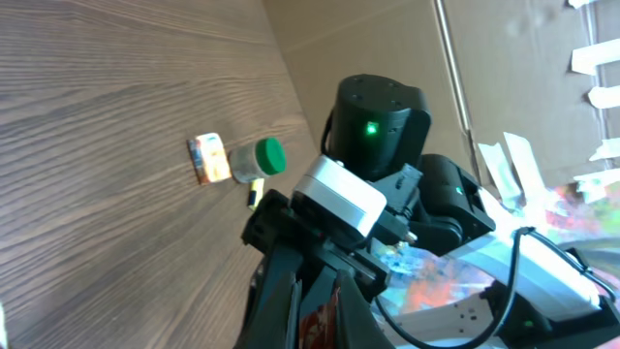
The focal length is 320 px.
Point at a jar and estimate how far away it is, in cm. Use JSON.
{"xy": [257, 160], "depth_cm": 53.1}
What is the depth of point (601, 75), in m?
0.74
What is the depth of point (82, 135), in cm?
33.7
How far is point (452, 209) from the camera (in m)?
0.25
